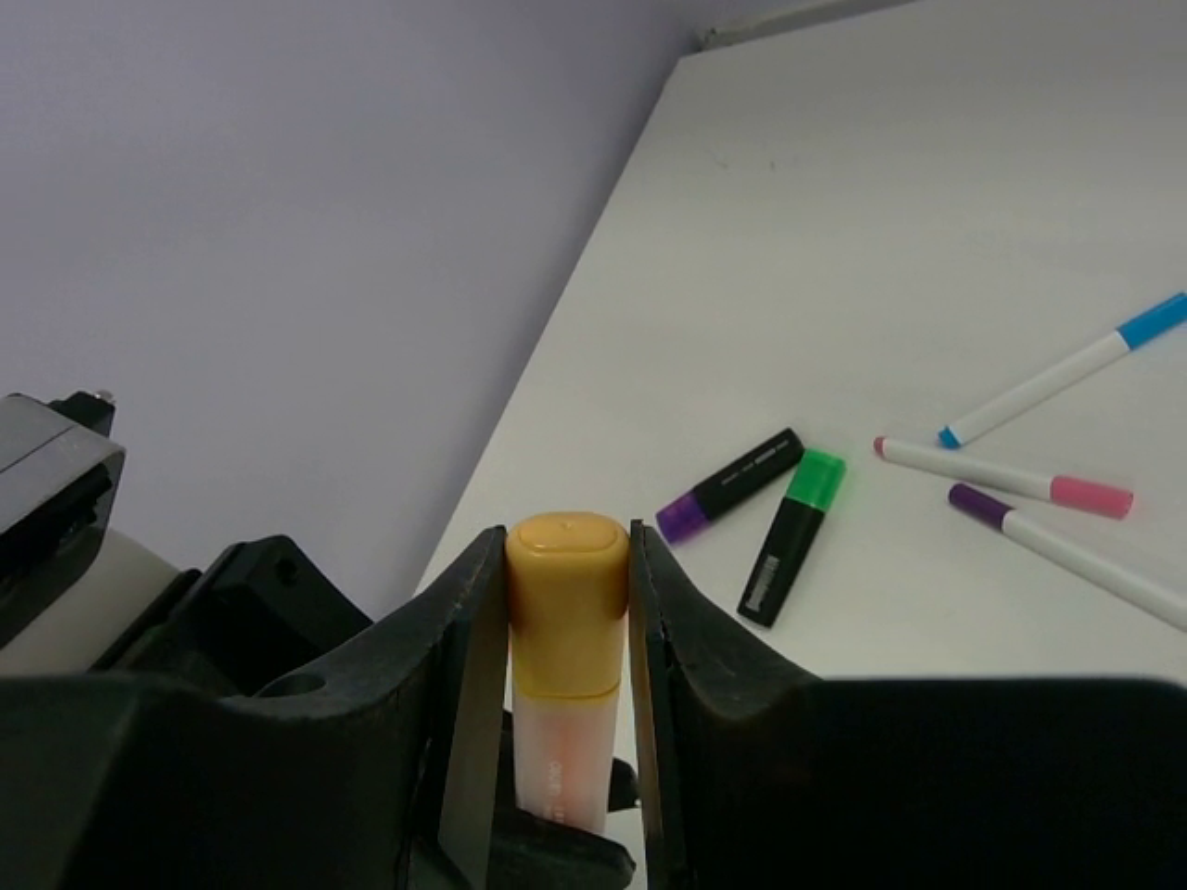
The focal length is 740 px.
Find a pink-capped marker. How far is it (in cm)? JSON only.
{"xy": [1072, 492], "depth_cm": 32.8}
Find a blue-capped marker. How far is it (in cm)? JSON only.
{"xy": [1004, 403], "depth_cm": 36.3}
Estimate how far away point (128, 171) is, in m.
0.470
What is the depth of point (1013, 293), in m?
0.391
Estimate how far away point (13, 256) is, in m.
0.446
